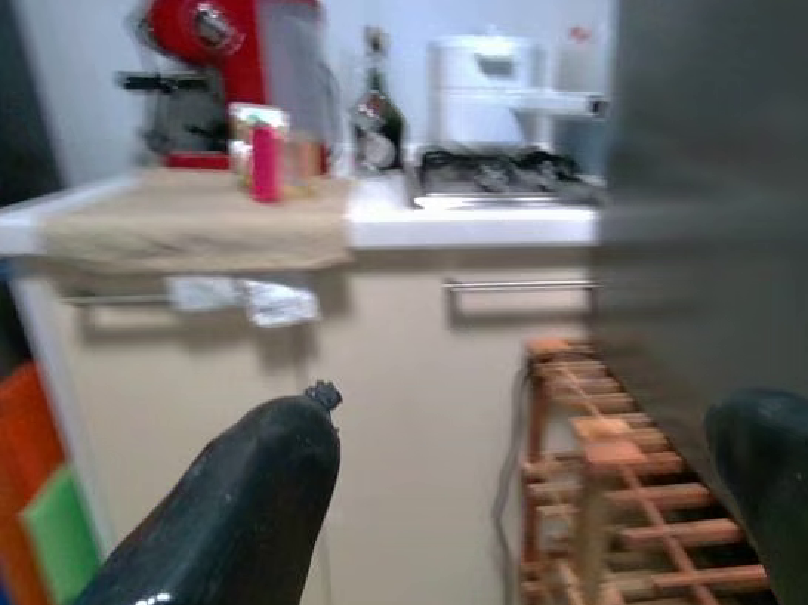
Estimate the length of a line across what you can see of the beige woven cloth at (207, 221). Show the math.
Actual span ≈ 31.6 cm
Endpoints: (46, 221), (345, 221)
Apparent span = 345 − 46 = 299 px
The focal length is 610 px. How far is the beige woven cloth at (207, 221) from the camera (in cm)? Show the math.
Depth = focal length × actual span / apparent span = 610 × 31.6 / 299 = 64.5 cm
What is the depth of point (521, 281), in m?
0.75
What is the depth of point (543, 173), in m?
0.86
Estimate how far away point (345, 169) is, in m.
1.04
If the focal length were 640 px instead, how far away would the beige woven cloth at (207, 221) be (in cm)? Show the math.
Depth = focal length × actual span / apparent span = 640 × 31.6 / 299 = 67.6 cm
